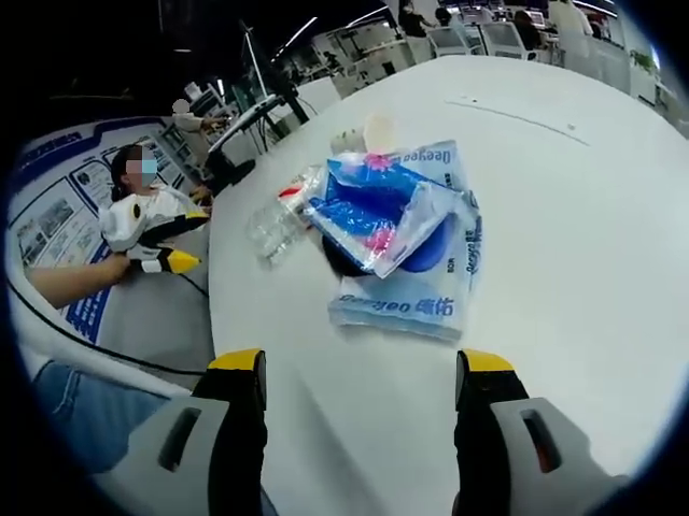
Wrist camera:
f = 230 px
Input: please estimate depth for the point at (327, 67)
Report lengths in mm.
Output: 3665
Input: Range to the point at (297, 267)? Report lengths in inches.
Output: 10.2
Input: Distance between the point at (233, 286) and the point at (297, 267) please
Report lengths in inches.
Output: 4.8
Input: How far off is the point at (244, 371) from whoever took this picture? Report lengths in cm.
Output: 7.9
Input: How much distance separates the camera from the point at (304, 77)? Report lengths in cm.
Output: 386.0
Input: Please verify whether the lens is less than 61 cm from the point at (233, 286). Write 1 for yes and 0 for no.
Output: 1
